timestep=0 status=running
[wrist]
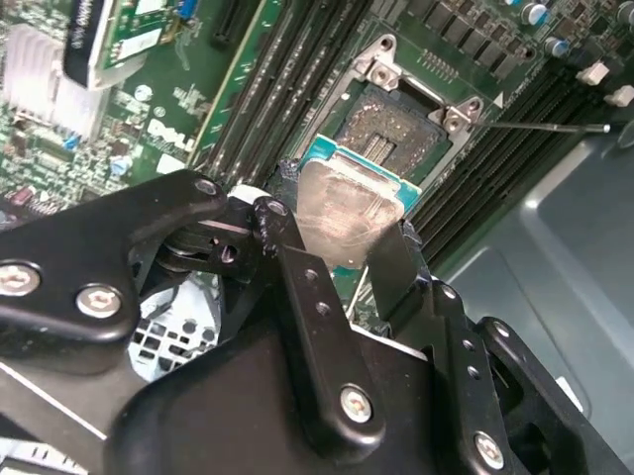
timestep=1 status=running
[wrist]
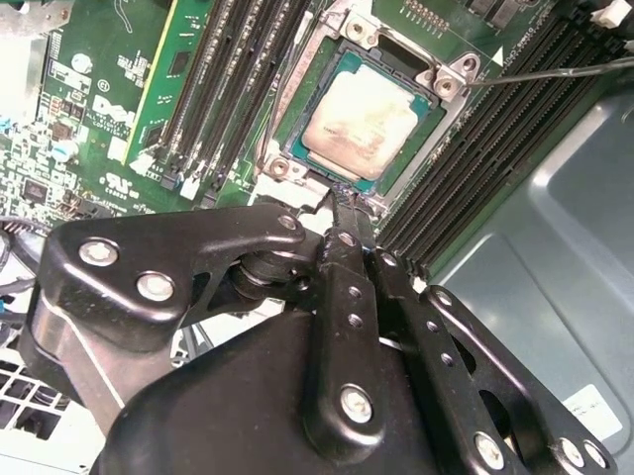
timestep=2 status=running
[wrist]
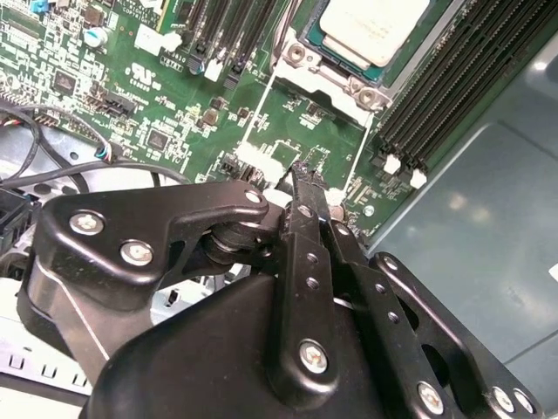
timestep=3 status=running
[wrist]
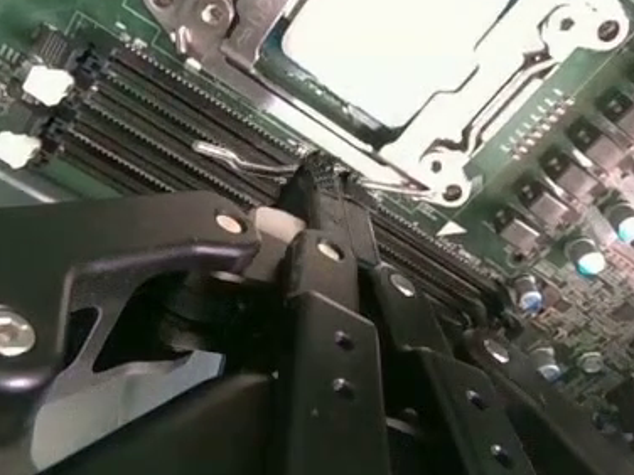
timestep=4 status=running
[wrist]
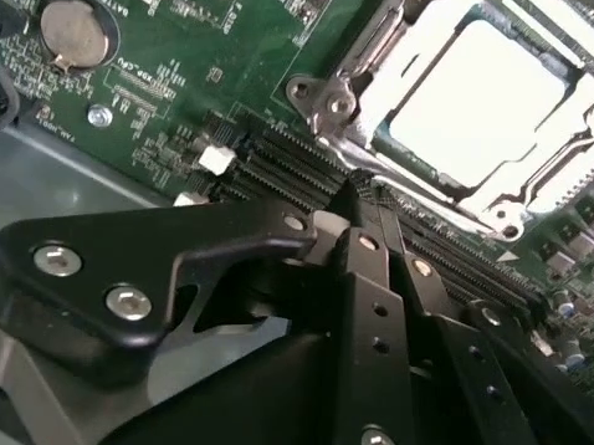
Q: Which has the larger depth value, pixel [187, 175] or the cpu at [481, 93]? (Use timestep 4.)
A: Pixel [187, 175]
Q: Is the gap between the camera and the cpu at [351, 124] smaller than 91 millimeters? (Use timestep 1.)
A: No
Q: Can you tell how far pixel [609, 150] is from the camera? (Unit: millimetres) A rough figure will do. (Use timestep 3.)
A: 179 millimeters
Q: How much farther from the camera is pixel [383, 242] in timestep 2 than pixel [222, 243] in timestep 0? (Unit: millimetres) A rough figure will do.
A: 138 millimeters
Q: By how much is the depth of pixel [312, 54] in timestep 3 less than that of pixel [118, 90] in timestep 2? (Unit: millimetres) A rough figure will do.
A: 37 millimeters
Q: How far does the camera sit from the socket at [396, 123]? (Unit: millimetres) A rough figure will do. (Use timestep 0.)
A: 204 millimeters
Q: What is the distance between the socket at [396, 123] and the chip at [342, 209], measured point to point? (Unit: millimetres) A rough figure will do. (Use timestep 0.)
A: 84 millimeters
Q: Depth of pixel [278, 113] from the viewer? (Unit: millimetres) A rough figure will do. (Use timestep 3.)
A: 177 millimeters
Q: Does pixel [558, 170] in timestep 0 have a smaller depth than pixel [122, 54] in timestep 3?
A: No
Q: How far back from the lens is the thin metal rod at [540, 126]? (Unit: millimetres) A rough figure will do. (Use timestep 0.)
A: 161 millimeters
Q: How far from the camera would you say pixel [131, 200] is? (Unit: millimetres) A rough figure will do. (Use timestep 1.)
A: 210 millimeters
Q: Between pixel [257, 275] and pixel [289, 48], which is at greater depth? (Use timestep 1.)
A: Pixel [289, 48]
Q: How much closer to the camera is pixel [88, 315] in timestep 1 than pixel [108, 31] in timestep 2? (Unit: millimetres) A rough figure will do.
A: 117 millimeters
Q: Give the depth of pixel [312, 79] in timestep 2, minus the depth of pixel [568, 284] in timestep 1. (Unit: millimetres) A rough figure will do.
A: 26 millimeters
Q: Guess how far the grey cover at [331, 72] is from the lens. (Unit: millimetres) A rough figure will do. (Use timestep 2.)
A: 186 millimeters
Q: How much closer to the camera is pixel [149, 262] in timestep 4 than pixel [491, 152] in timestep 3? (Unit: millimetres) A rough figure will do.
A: 105 millimeters
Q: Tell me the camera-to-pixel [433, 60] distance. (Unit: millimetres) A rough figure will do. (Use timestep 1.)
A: 167 millimeters
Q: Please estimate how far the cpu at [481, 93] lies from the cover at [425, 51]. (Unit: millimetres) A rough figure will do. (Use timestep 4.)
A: 22 millimeters
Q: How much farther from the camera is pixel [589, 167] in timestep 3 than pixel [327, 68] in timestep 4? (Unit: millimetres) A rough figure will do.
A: 30 millimeters
